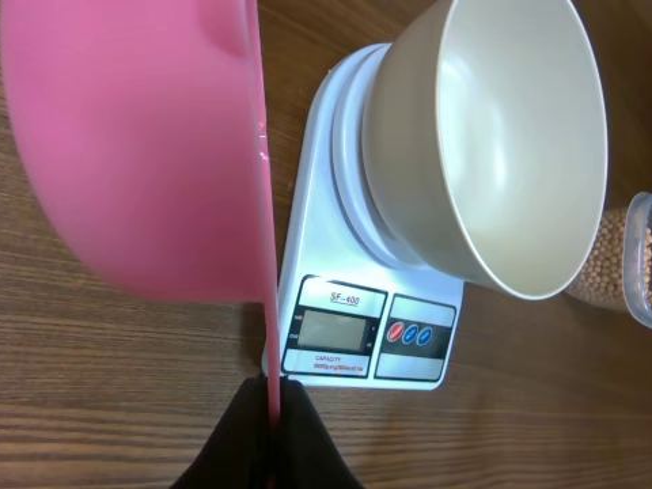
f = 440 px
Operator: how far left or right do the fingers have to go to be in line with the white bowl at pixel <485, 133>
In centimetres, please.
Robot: right by 14.0 cm
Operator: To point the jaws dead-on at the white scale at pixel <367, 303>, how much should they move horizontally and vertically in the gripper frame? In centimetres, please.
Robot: right by 5.5 cm; down by 7.6 cm
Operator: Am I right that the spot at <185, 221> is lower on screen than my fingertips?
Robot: no
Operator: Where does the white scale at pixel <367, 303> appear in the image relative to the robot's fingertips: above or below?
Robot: above
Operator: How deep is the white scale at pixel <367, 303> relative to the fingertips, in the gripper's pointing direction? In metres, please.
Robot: 0.152 m
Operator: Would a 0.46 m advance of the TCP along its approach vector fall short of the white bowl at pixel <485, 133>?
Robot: no
